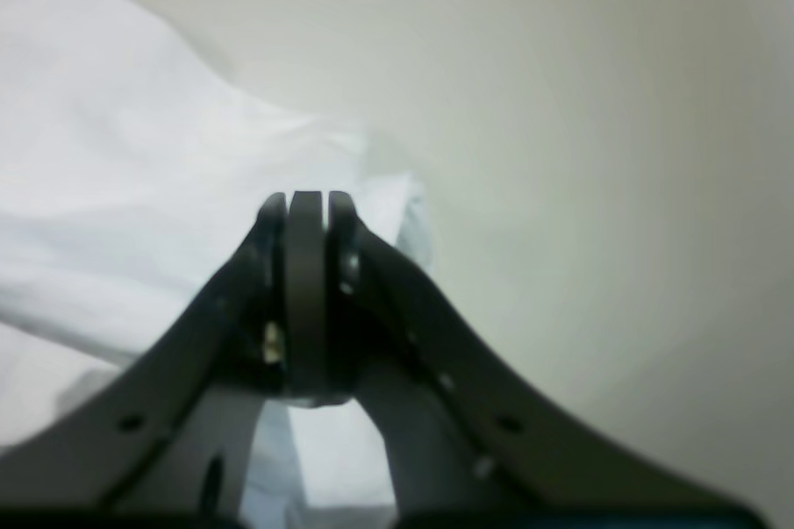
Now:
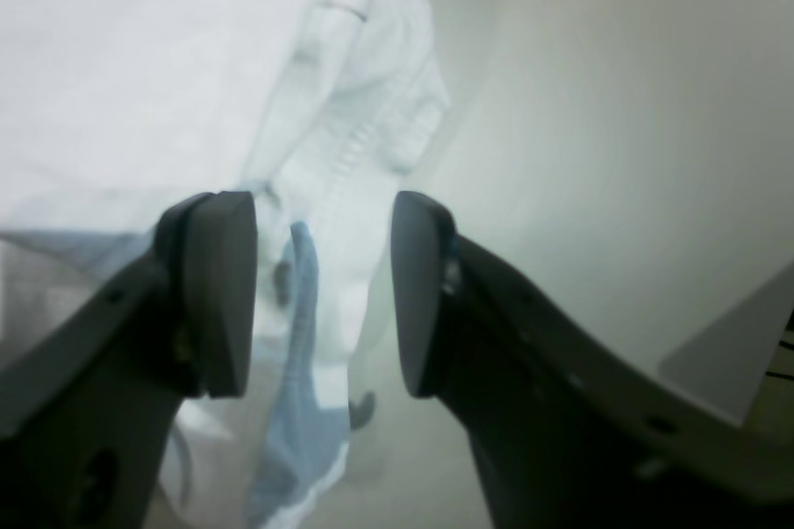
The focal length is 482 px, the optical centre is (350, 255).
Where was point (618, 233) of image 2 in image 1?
out of view
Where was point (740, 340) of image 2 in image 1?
out of view
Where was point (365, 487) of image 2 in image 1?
out of view
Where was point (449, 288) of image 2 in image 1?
on the gripper
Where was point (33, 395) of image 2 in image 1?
on the gripper
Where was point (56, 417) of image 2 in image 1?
on the gripper
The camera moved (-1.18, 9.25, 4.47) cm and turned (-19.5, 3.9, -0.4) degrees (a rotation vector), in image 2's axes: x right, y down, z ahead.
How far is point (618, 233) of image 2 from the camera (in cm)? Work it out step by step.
In image 1: out of view, so can't triangulate
Estimated depth ~ 21.9 cm
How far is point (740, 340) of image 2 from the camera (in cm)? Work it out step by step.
In image 1: out of view, so can't triangulate
Estimated depth ~ 26.6 cm
